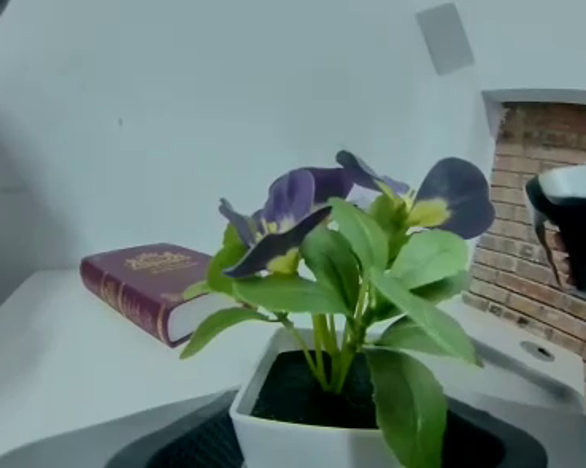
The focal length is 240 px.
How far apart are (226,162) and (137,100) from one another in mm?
191

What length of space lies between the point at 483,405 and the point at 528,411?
0.053 m

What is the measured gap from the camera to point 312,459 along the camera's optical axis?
67mm

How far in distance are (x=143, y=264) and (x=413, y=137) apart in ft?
2.563

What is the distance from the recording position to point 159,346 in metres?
0.201

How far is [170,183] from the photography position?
413mm

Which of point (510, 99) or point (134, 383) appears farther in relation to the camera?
point (510, 99)

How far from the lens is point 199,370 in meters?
0.178

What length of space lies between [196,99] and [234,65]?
0.100m

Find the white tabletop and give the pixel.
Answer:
[24, 381]

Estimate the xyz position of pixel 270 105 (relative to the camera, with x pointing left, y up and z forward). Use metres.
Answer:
(0.049, 0.263, 0.476)

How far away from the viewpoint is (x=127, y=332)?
8.38 inches

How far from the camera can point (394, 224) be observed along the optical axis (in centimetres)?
9.9

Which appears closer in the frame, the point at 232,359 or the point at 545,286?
the point at 232,359

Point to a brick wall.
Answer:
(531, 213)

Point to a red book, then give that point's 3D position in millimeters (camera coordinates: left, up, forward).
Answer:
(146, 289), at (152, -52, 227)

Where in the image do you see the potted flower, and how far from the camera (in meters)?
(348, 270), 0.096 meters

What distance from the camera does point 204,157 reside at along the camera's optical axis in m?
0.435

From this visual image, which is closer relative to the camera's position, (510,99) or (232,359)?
(232,359)

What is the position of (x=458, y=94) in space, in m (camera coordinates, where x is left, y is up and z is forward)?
(-0.509, 0.476, 0.631)

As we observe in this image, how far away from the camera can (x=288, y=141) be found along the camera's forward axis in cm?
50.8
